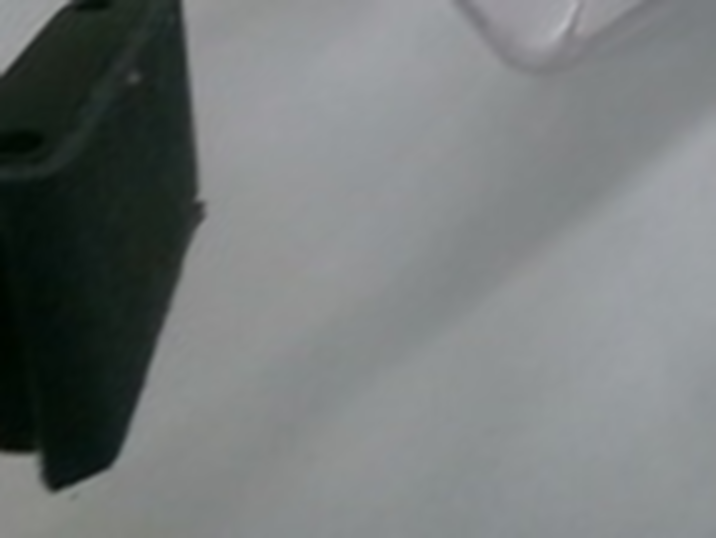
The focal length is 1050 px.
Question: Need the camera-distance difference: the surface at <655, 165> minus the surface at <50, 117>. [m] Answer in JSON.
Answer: {"estimate_m": 0.086}

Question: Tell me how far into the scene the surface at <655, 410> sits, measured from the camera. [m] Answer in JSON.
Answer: {"estimate_m": 0.157}

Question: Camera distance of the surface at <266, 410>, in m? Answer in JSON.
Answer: {"estimate_m": 0.157}

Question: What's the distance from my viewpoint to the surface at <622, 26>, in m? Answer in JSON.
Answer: {"estimate_m": 0.180}

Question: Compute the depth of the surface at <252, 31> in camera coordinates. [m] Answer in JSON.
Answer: {"estimate_m": 0.178}

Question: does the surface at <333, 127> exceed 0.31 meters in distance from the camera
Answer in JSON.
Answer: {"estimate": false}

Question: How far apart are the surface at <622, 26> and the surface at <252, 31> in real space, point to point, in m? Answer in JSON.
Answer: {"estimate_m": 0.065}

